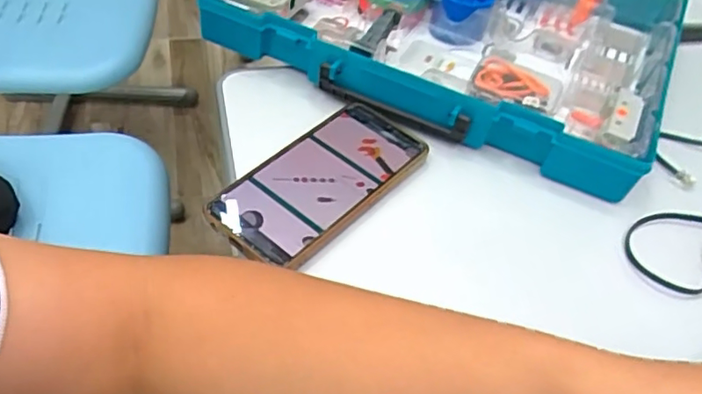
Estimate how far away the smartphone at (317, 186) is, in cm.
38.7
